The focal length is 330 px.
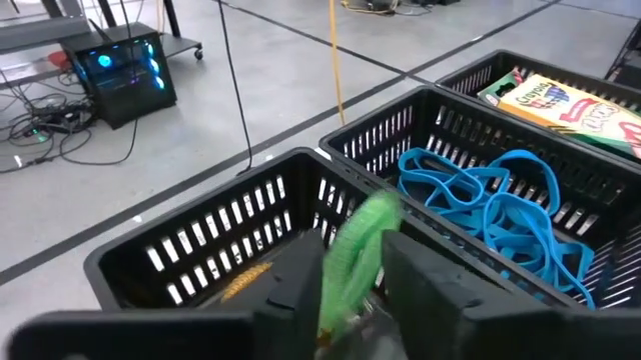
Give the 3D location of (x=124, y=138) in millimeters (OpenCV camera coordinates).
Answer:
(-1196, -270, 1940)

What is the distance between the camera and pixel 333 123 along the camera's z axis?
210.1 centimetres

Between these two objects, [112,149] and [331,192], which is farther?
[112,149]

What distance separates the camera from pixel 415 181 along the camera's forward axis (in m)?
0.223

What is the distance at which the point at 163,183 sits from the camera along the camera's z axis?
65.69 inches

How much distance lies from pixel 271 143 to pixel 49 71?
1.489 m

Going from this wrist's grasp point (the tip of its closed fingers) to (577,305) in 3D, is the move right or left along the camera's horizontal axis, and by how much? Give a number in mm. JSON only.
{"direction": "right", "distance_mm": 80}

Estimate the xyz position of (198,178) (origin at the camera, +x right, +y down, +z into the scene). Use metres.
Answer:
(-0.655, -0.025, 1.707)

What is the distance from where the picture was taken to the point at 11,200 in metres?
1.569

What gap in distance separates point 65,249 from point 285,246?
5.337ft

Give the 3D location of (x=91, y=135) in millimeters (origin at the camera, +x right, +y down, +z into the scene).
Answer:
(-1412, -292, 1959)

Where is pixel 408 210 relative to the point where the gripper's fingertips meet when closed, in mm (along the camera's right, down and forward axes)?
(29, -7, 38)

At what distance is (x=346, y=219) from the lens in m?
0.168

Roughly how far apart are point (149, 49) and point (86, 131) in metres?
0.641

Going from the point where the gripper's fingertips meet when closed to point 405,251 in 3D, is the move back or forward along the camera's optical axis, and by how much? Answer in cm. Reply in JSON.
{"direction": "back", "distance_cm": 2.4}

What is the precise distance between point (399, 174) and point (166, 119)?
7.164ft

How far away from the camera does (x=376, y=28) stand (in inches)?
133.57

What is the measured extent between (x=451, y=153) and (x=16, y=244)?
6.077 ft

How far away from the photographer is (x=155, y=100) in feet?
6.986

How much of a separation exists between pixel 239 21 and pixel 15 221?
2848 mm

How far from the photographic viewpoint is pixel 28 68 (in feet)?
6.628

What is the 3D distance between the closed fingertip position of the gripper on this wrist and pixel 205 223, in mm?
77

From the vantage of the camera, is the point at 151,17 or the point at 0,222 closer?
the point at 0,222

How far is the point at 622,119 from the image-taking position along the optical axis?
0.738 feet

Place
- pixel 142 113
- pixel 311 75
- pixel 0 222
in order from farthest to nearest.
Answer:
pixel 311 75 > pixel 142 113 > pixel 0 222

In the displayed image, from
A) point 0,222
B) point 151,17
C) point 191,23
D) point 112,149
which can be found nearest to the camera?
point 0,222

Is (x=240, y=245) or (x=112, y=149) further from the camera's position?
(x=112, y=149)
